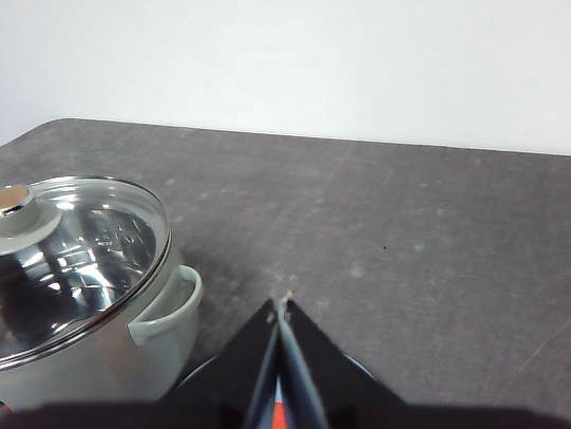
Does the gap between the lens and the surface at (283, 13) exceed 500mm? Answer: Yes.
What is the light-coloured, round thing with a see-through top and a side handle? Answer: A cooking pot with a glass lid.
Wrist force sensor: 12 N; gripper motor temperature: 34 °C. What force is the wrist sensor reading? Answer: The wrist force sensor reads 12 N.
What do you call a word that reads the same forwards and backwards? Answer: A palindrome.
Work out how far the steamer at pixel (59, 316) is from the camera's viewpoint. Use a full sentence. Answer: From where the picture was taken, the steamer at pixel (59, 316) is about 484mm away.
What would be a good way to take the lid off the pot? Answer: Lift it straight up by its knob.
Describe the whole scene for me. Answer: A light-coloured pot with a glass lid stands at the left of a dark grey surface, with a plain white background behind it. The dark gripper reaches in from the bottom, partly hiding something with a curved rim and a bit of red-orange. The rest of the surface is mostly empty.
